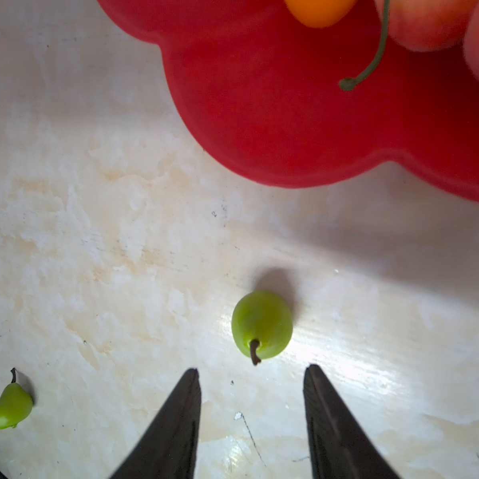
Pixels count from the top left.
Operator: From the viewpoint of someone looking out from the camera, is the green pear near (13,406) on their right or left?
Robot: left
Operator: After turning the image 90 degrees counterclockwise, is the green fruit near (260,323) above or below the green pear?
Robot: above
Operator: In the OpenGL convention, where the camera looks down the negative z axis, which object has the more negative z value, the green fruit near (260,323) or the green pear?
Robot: the green pear
